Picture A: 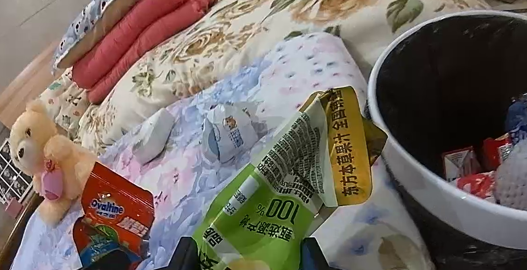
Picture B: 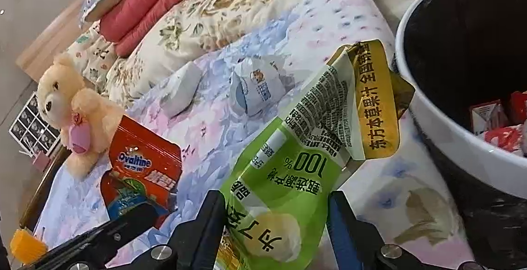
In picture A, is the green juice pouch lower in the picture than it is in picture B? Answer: yes
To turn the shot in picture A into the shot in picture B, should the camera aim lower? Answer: yes
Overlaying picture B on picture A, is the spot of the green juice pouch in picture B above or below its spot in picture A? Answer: above
